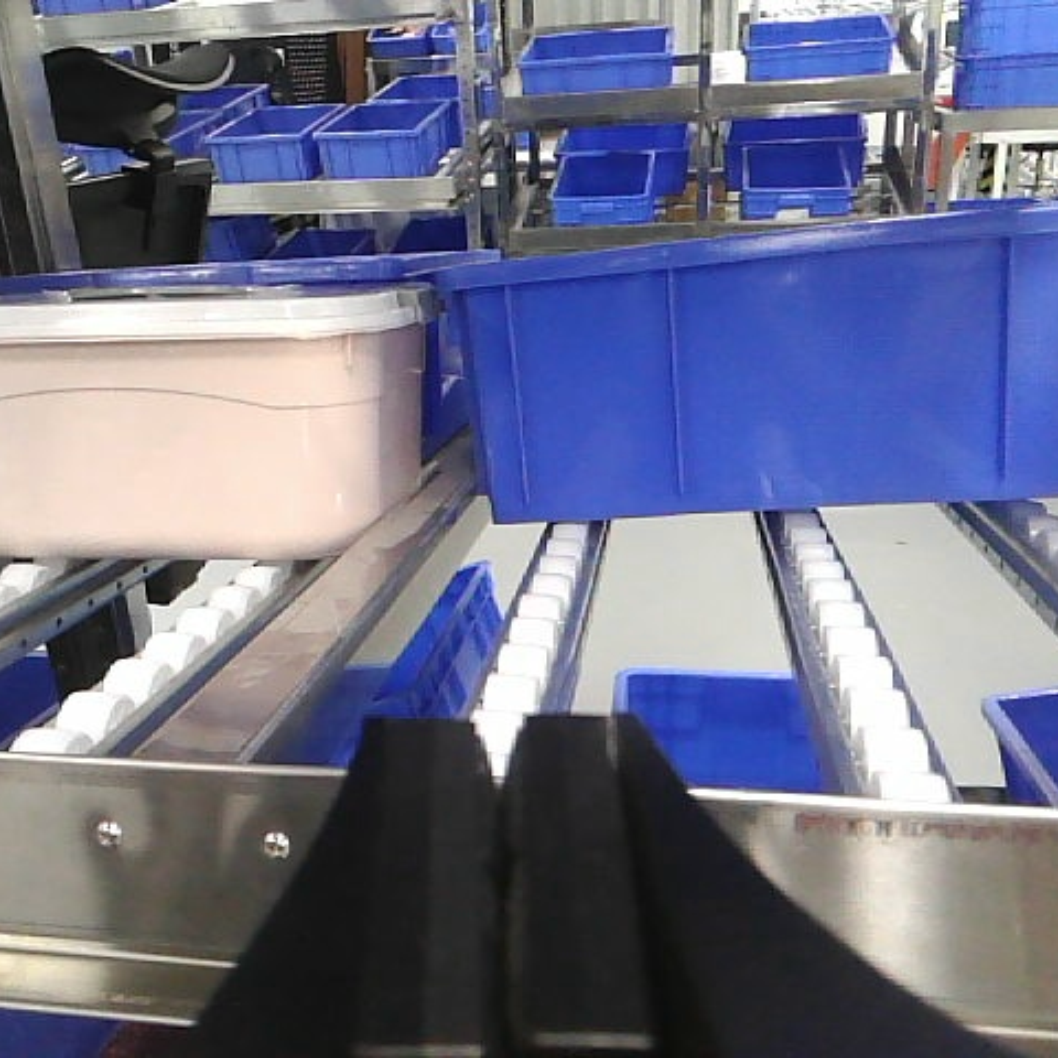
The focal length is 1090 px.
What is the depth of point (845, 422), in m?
0.66
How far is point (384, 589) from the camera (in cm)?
52.2
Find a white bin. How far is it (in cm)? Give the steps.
Pixel: (159, 422)
Opposite edges: (143, 294), (143, 556)
Size in pixels = 556 − 294 = 262 px
Real size ≈ 15.5 cm
Depth = focal length × real size ÷ size in pixels = 1090 × 15.5 ÷ 262 = 64.5 cm
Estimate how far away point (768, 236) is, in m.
0.61
